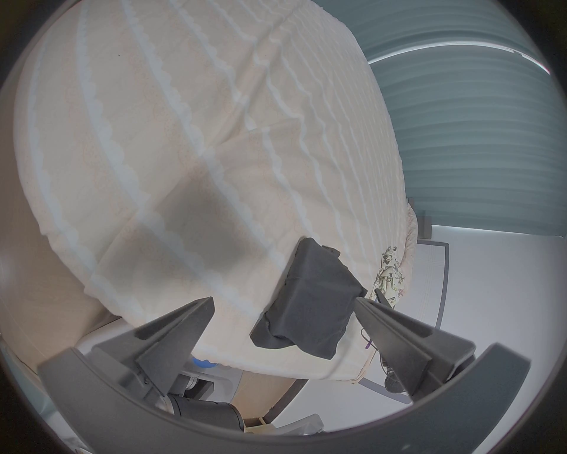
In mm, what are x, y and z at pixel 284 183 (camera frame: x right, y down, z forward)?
(2, -59, 204)

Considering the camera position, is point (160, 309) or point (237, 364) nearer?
point (160, 309)

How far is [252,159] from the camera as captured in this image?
16.7 centimetres

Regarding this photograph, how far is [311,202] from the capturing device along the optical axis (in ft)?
0.81

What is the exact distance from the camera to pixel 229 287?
0.531 ft

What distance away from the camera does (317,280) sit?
220mm

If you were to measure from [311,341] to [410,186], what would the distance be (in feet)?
5.95

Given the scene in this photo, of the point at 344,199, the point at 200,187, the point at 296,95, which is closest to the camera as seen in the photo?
the point at 200,187

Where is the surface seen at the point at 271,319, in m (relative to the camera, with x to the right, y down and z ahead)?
(-0.014, 0.116, 0.174)

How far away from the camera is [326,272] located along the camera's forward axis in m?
0.24

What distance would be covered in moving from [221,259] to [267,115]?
189 millimetres

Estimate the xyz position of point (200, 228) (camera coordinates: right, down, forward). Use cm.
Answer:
(-8.0, 0.2, 13.9)

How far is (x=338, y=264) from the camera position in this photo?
0.27 metres

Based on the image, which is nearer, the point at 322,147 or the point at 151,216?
the point at 151,216

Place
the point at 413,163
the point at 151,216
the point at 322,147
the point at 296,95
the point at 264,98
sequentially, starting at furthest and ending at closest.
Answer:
the point at 413,163, the point at 322,147, the point at 296,95, the point at 264,98, the point at 151,216

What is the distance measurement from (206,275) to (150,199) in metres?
0.09

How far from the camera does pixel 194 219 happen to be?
135 mm

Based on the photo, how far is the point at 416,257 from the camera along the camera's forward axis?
3.941 ft

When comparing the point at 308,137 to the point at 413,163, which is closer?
the point at 308,137

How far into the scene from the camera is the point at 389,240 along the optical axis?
2.212 feet

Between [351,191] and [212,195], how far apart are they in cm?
31.4

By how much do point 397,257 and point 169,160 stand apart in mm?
1198

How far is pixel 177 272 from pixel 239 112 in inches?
7.32
